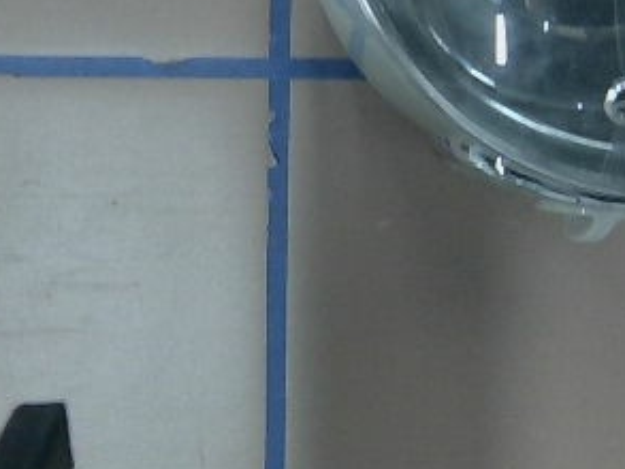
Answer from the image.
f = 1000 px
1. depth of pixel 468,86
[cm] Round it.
It's about 34 cm away.
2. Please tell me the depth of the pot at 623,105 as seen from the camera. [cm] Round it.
34 cm, roughly.
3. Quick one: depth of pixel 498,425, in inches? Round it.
20 in, roughly.
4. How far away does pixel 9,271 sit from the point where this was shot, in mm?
It's roughly 476 mm from the lens.
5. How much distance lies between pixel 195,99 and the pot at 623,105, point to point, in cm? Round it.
About 20 cm apart.
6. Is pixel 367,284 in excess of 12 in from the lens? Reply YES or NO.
YES
